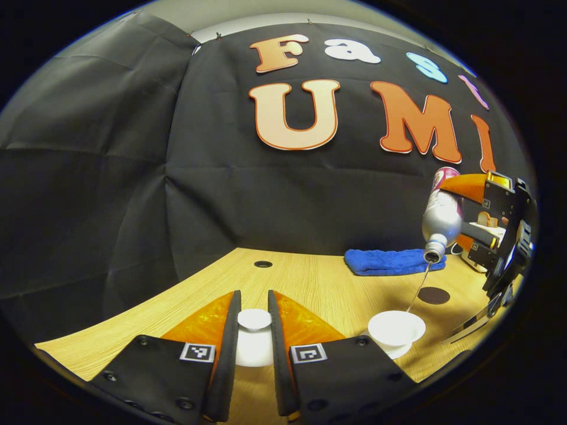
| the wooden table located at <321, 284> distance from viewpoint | 44.0 centimeters |
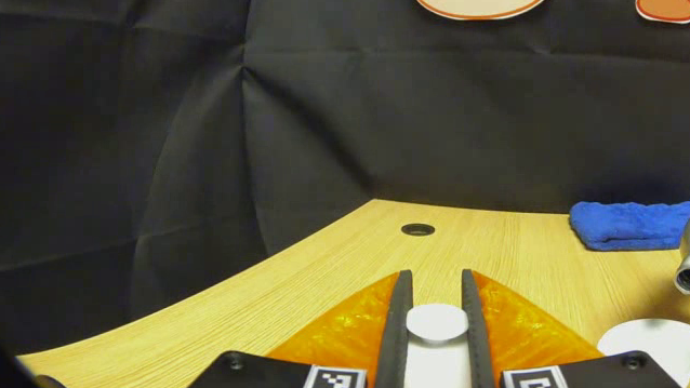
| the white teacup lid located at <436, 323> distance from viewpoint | 10.8 centimeters |
